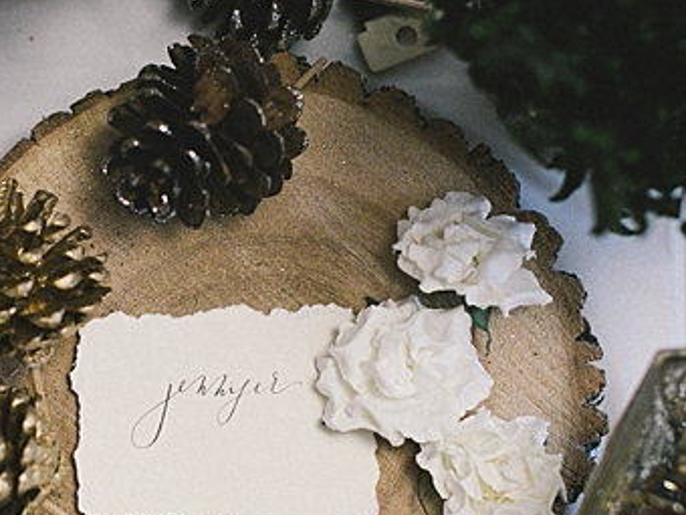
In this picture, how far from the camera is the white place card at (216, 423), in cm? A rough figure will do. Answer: 53 cm.
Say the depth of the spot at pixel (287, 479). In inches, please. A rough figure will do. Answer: It's about 21 in away.
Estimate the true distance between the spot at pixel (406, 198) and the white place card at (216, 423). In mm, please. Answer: Straight line: 100 mm.
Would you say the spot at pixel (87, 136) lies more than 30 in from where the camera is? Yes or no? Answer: no
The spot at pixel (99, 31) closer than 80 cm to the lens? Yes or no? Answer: yes
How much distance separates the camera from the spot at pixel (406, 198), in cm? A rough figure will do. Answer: Around 53 cm.
